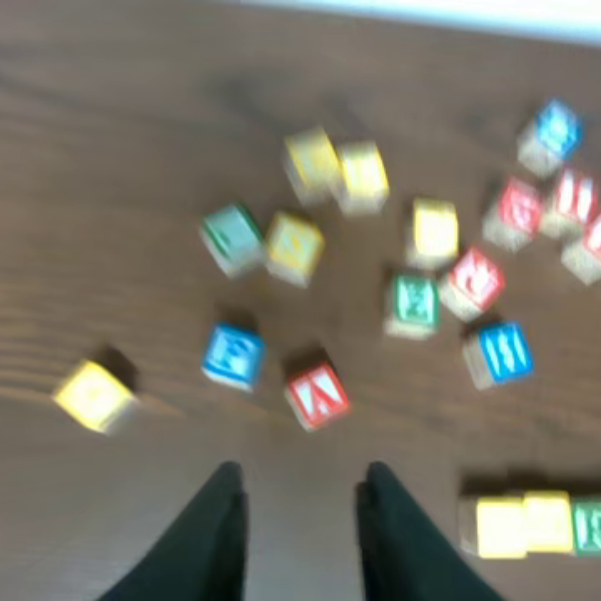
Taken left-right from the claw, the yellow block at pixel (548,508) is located 6 in right.
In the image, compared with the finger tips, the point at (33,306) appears higher.
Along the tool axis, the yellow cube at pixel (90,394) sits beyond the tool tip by 8 in.
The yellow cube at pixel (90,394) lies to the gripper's left.
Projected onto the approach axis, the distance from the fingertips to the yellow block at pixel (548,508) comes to 7 in.
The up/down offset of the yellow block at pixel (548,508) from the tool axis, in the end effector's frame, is 7 in down.
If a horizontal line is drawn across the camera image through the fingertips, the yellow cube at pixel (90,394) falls above it.
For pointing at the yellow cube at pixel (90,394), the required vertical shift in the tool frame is down.
